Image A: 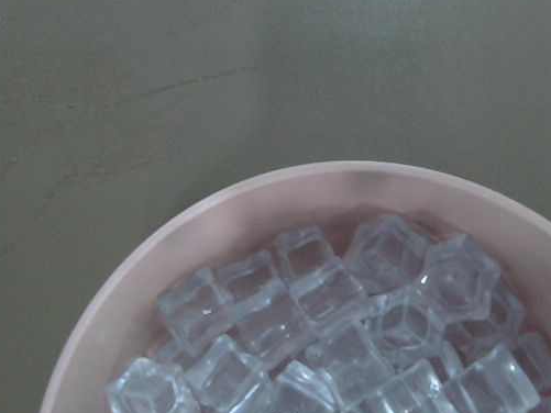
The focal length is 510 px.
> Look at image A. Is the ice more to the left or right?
Right
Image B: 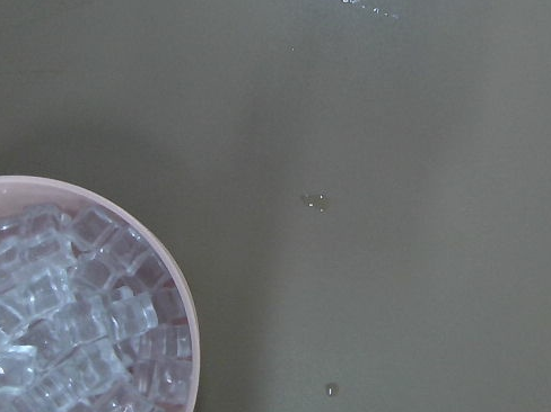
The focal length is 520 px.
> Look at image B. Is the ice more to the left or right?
Left
